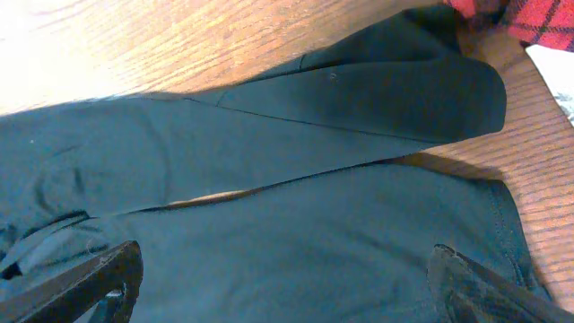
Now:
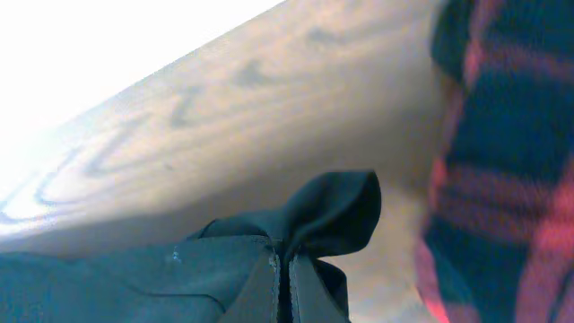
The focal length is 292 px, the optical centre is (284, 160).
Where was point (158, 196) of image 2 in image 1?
out of view
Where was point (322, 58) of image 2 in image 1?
out of view
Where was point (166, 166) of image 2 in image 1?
out of view
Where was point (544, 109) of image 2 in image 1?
out of view
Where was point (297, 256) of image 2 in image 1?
on the gripper
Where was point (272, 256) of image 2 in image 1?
on the gripper
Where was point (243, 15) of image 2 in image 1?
out of view
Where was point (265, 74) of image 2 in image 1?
out of view
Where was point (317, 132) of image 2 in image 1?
out of view
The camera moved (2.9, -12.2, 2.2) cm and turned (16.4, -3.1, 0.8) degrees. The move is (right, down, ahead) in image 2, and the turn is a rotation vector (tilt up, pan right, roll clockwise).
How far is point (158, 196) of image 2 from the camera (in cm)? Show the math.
Same point in image 1: out of view, so can't triangulate
Estimated depth ≈ 29.5 cm
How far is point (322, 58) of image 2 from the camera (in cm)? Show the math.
Same point in image 1: out of view, so can't triangulate
Estimated depth ≈ 26.0 cm
